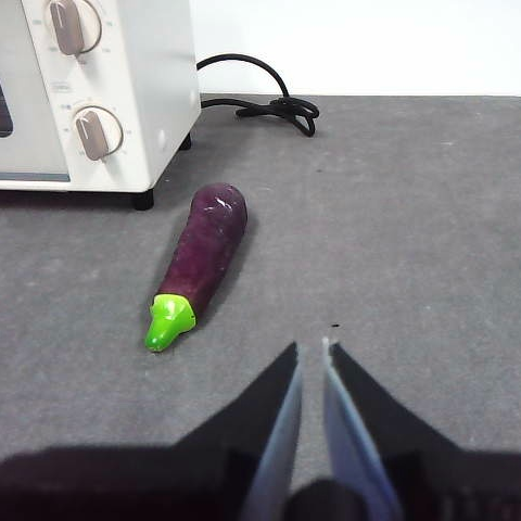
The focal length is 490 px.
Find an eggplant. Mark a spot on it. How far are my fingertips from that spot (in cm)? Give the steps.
Where the fingertips would meet: pixel (318, 353), depth ≈ 13.4 cm
Eggplant: pixel (215, 228), depth ≈ 34.0 cm
Ahead = object depth − fingertip depth = 34.0 − 13.4 = 20.6 cm
Right of the fingertips ≈ -7.2 cm
Down from the fingertips ≈ -4.7 cm
Straight-line distance = √(ahead² + right² + down²) = √(20.6² + (-7.2)² + (-4.7)²) = 22.3 cm
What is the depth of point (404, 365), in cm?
28.5
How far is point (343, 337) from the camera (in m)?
0.303
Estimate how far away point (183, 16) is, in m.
0.472
